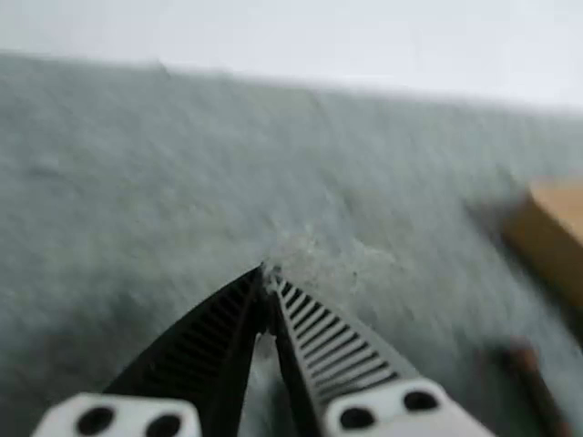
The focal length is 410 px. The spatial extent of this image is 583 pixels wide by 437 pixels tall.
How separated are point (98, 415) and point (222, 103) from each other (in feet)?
1.14

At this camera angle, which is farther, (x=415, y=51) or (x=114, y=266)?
(x=415, y=51)

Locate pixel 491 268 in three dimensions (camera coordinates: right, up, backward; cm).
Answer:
(13.5, -3.2, -27.7)

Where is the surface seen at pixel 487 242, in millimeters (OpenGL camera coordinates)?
(143, -16, -299)

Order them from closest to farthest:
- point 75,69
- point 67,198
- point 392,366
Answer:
point 392,366
point 67,198
point 75,69

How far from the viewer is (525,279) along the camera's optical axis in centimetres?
27.5

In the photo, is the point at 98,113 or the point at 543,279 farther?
the point at 98,113

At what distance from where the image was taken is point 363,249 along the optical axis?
26.7cm

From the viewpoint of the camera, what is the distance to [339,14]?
0.37 metres

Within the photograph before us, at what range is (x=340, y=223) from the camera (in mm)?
284

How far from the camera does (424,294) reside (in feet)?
0.81

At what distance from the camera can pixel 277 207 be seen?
285mm

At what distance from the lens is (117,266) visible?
222mm

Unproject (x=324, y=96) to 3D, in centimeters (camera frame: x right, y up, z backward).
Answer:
(3.6, 13.3, -43.9)

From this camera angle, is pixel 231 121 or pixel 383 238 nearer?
pixel 383 238

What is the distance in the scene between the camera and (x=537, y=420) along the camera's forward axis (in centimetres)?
19.8

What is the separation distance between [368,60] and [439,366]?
1.000 feet

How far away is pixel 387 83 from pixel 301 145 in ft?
0.46

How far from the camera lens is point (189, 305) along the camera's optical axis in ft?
0.69

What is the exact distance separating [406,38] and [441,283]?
256 millimetres

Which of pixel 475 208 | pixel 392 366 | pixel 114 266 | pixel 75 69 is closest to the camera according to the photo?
pixel 392 366

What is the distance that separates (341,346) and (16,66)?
41.1 cm

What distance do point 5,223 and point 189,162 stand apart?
4.81 inches
